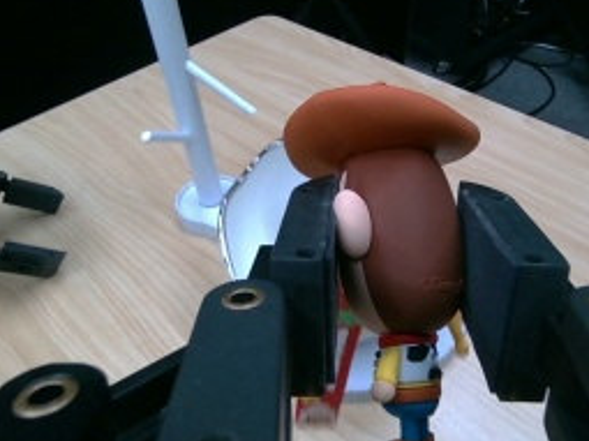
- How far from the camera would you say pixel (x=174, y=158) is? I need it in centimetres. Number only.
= 49.3
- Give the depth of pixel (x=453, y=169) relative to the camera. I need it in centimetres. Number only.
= 44.4
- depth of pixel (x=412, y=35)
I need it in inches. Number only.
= 63.5
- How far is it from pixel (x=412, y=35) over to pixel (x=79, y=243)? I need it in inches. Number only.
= 57.4
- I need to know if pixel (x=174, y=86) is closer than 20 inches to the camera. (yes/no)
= Yes.
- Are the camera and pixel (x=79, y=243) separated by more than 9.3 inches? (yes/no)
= Yes.
